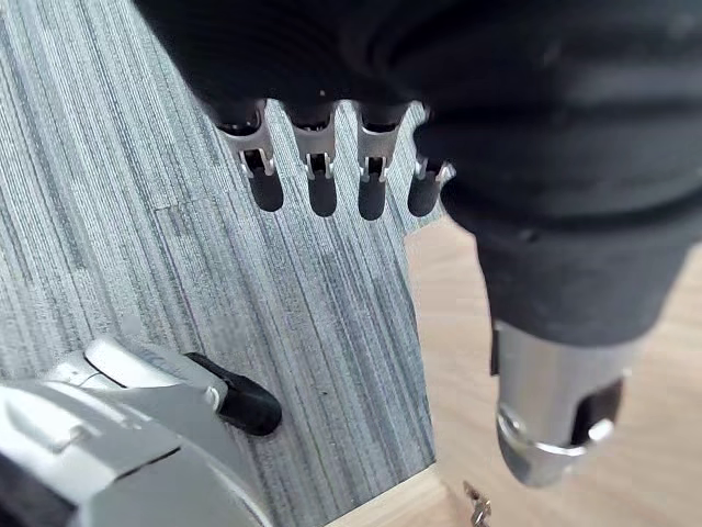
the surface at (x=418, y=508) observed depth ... 55.0 centimeters
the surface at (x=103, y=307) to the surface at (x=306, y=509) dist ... 45.7 centimeters
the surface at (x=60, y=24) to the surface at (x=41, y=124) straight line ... 17.0 centimeters
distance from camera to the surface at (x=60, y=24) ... 51.8 centimeters
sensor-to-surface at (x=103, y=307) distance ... 50.3 centimeters
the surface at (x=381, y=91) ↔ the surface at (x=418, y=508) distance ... 65.0 centimeters
